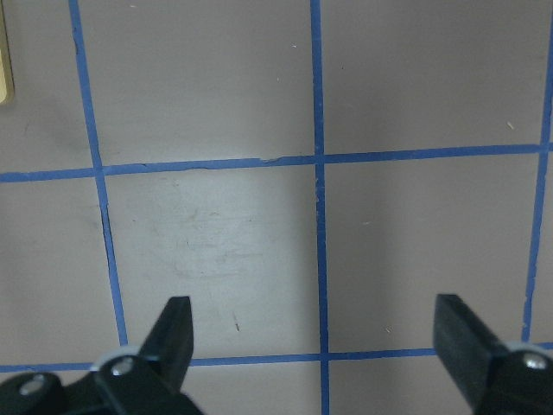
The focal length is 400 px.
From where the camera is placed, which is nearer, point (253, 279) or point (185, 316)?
point (185, 316)

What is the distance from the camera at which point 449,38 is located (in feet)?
1.320

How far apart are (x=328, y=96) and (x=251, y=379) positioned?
0.341 metres

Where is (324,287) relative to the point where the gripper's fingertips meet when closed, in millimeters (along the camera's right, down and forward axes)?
(35, 54, 302)

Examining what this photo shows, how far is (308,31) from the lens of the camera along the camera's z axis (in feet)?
1.316

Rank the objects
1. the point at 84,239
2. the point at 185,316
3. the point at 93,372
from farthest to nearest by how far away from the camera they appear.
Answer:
the point at 84,239 → the point at 185,316 → the point at 93,372

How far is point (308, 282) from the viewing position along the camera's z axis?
1.509 feet

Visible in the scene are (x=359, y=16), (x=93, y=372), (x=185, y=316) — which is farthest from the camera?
(x=359, y=16)

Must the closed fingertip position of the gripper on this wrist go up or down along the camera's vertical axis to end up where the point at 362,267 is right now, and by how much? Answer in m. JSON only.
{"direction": "down", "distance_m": 0.031}

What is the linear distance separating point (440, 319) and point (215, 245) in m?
0.337

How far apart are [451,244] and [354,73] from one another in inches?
8.47

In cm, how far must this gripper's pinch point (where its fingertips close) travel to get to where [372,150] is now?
29.7

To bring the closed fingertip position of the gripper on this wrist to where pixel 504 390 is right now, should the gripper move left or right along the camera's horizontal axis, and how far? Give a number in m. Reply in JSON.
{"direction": "right", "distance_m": 0.035}

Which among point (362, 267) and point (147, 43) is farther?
point (362, 267)

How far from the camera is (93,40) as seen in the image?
403mm

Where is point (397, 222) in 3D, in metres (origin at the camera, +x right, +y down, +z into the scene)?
(0.126, 0.018, 0.444)

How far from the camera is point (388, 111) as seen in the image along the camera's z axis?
418 millimetres

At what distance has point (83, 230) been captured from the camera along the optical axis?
0.446m

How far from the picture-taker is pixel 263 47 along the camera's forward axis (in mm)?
404

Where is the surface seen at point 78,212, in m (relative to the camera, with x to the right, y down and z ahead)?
(-0.225, 0.007, 0.442)

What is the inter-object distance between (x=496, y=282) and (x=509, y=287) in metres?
0.017

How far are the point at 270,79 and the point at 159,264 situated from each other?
9.32 inches

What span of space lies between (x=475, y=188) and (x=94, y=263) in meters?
0.429

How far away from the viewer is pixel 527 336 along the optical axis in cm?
47.6

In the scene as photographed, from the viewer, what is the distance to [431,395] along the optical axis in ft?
1.618

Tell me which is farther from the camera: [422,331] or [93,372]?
[422,331]

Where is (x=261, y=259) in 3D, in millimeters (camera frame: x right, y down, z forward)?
(-25, 60, 454)
